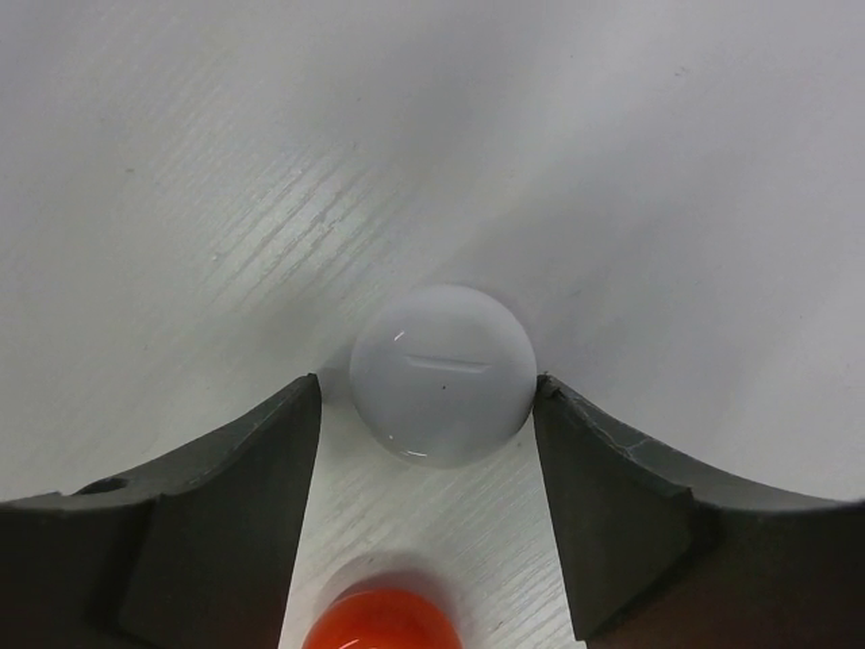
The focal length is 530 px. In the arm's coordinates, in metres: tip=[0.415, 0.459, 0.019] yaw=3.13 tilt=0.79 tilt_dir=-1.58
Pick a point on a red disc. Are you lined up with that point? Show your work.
Red disc: at (379, 619)
Spot straight below the gripper: (426, 385)
Gap right in the picture ≈ -0.013 m
Gap up in the picture ≈ -0.064 m
Picture right, in the arm's axes = (cos(yaw), sin(yaw)) = (cos(3.13), sin(3.13)) = (-1.000, 0.012)
Picture up, in the arm's axes = (-sin(yaw), cos(yaw)) = (-0.012, -1.000)
Move = gap right × picture right + gap up × picture up = -0.013 × (-1.000, 0.012) + (-0.064) × (-0.012, -1.000) = (0.014, 0.064) m
New position = tip + move = (0.415, 0.459) + (0.014, 0.064) = (0.429, 0.523) m
Distance to move = √(0.014² + 0.064²) = 0.066 m
Lined up (within 0.02 m)? 0.066 ≥ 0.02, so no
